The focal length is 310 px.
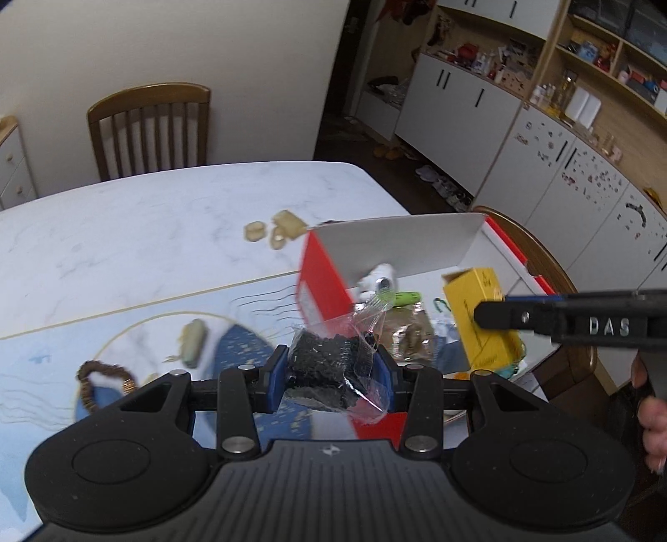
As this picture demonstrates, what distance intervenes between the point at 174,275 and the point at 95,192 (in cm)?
27.6

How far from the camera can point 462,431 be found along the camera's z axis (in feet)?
0.965

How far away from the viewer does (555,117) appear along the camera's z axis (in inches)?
50.85

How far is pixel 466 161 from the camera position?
1943 millimetres

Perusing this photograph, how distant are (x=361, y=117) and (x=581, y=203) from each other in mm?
2219

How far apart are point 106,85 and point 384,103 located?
2.364 metres

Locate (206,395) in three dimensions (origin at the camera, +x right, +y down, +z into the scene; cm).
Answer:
(-3.9, 3.7, 8.8)

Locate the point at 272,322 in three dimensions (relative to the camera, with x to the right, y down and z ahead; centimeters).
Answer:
(-6.5, 5.0, 34.5)

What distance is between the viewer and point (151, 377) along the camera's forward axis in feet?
0.871

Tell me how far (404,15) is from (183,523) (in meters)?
3.288

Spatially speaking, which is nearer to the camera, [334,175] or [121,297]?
[121,297]

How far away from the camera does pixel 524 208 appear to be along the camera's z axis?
164.2 centimetres

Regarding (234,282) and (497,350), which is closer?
(497,350)

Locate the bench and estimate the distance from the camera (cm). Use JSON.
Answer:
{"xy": [146, 234], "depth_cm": 38.8}

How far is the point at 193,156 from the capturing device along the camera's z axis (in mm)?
1055

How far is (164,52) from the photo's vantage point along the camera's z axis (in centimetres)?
74.6

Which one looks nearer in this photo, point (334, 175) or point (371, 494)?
point (371, 494)

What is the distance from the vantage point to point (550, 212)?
4.875 feet
